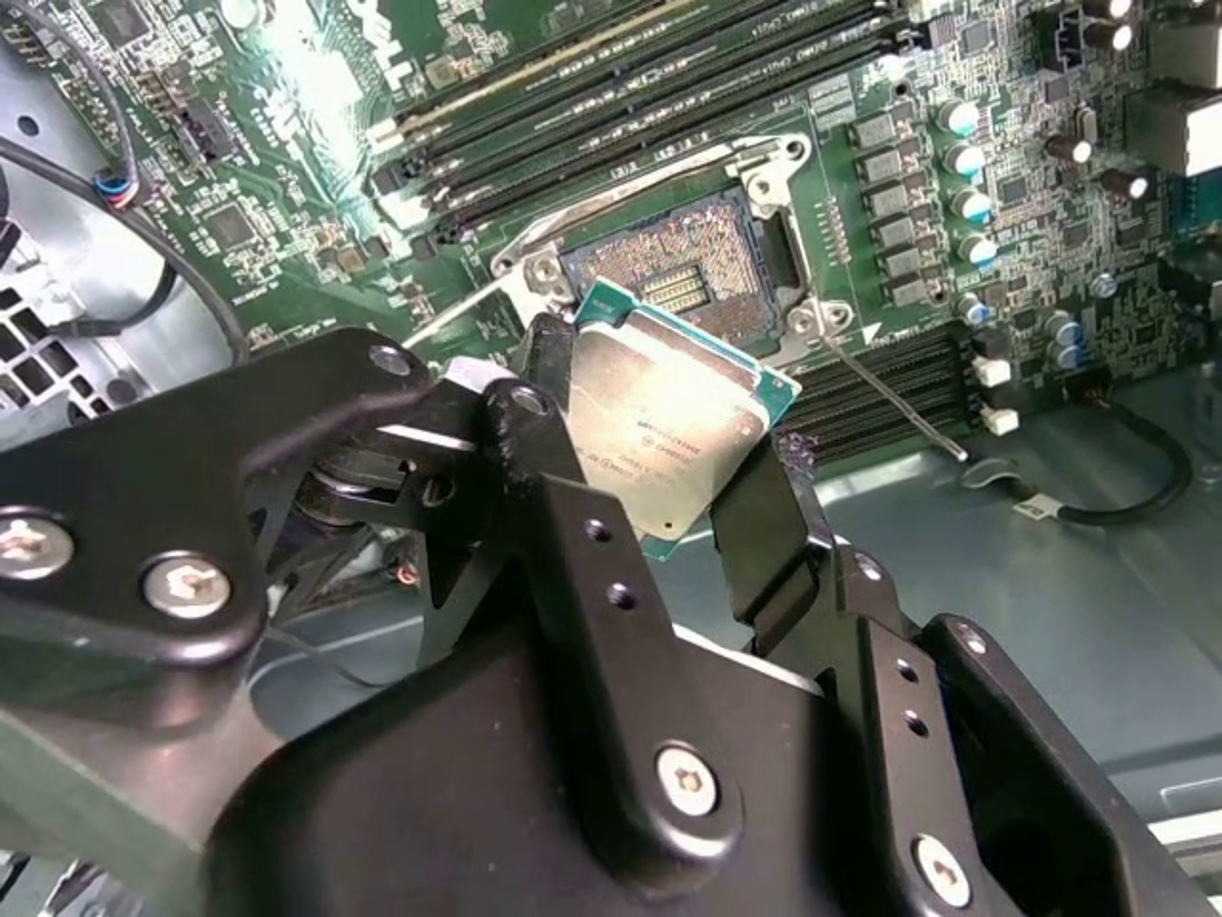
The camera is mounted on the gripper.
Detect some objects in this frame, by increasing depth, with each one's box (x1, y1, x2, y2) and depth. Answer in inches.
metal CPU socket: [569, 281, 800, 558], 5.9 in
black RAM slot: [412, 0, 836, 164], 8.0 in
black RAM slot: [433, 6, 878, 187], 8.1 in
silver cylindrical capacitor: [936, 99, 981, 138], 8.3 in
silver cylindrical capacitor: [943, 143, 987, 180], 8.5 in
black RAM slot: [430, 27, 903, 245], 8.5 in
black cable: [1056, 395, 1193, 527], 8.7 in
green motherboard: [48, 0, 1222, 426], 8.8 in
black cable: [0, 136, 250, 365], 9.5 in
silver cylindrical capacitor: [1044, 311, 1083, 348], 9.6 in
silver cylindrical capacitor: [1046, 342, 1085, 371], 9.8 in
black cable: [48, 262, 178, 338], 10.2 in
black RAM slot: [783, 325, 976, 462], 10.6 in

